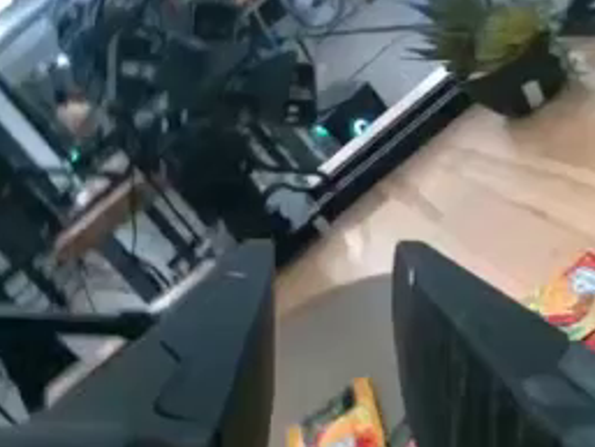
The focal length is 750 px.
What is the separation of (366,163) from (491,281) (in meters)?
0.327

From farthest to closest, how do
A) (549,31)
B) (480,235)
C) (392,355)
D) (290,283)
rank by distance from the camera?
(290,283) → (549,31) → (480,235) → (392,355)

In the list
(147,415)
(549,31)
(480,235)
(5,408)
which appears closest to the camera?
(147,415)

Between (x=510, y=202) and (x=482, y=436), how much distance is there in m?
0.511

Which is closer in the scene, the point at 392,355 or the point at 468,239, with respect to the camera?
the point at 392,355

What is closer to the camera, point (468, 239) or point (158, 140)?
point (468, 239)

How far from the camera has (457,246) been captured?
0.571m

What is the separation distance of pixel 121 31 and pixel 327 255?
0.280 m

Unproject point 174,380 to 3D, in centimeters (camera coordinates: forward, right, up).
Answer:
(6.7, -1.1, -1.4)

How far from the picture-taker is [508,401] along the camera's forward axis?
7.3 centimetres

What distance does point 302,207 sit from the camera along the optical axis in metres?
0.795

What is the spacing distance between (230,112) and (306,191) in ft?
0.653

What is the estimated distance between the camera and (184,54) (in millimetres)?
592

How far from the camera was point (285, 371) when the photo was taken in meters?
0.593

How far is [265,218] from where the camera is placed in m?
0.781

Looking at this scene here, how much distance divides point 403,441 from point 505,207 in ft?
0.713

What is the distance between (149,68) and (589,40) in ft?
1.376

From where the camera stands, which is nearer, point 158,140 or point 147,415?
point 147,415

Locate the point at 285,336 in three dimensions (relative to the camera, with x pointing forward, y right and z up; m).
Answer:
(0.639, -0.010, -0.093)

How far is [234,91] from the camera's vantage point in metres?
0.609

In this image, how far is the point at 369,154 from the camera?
0.827 metres

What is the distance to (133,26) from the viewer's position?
617 millimetres

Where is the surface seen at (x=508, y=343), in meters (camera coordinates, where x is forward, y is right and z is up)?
(0.078, 0.021, -0.012)
